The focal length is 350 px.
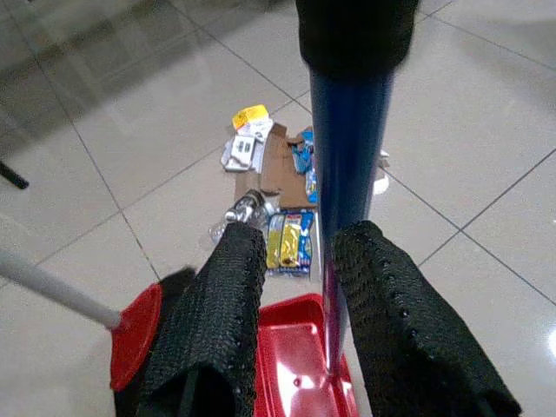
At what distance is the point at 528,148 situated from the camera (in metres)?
0.78

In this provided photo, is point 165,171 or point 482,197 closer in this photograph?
point 482,197

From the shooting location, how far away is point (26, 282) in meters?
0.33

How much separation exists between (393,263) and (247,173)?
2.645 feet

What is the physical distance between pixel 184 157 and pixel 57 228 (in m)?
0.36

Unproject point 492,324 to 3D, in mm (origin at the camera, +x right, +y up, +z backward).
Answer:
(375, -210, -612)

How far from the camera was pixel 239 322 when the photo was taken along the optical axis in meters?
0.06

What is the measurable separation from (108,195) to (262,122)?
44.1 centimetres

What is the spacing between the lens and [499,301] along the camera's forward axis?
0.63 metres

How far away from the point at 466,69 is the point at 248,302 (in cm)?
107.4

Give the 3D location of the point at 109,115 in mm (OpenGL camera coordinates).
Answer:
(-517, 274, -1070)

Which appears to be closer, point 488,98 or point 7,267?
point 7,267

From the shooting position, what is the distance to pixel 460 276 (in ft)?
2.18

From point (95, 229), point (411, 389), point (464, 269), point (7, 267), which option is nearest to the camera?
point (411, 389)

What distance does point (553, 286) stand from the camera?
62.8 cm

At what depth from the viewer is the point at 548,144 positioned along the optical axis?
2.561 ft

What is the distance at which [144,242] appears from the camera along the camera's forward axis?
0.81m

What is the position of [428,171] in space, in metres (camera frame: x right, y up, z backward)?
(0.341, 0.075, -0.794)

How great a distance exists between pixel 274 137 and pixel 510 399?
866 millimetres

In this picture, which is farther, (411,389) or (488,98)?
(488,98)

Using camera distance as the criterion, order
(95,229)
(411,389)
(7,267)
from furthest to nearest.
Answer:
(95,229) → (7,267) → (411,389)

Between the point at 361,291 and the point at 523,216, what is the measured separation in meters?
0.79

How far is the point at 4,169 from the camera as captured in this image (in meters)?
0.92
